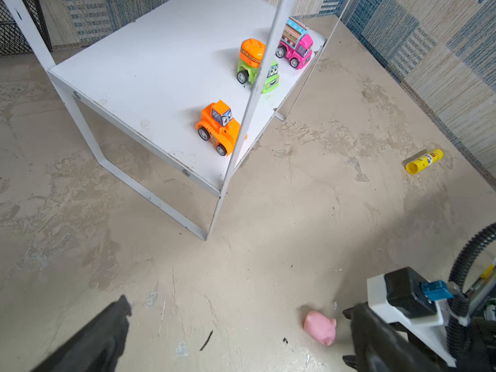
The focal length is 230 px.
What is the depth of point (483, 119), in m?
0.546
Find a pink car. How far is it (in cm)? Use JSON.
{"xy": [295, 43], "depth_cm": 27.4}
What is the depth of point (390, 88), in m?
0.613
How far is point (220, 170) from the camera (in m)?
0.209
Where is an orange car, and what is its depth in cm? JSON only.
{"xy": [219, 127], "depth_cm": 20.2}
